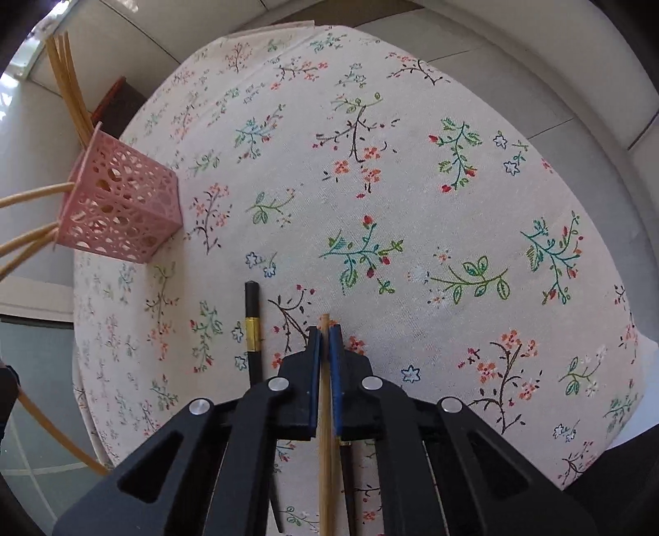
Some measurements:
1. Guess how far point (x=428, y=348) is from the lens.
Roughly 11.3 cm
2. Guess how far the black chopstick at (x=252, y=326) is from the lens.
Roughly 14.1 cm
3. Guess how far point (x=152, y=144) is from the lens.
Roughly 23.3 cm
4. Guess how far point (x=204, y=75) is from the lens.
Roughly 22.5 cm
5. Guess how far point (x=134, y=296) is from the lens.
Roughly 20.0 cm
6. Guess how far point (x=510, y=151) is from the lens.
Roughly 10.7 cm
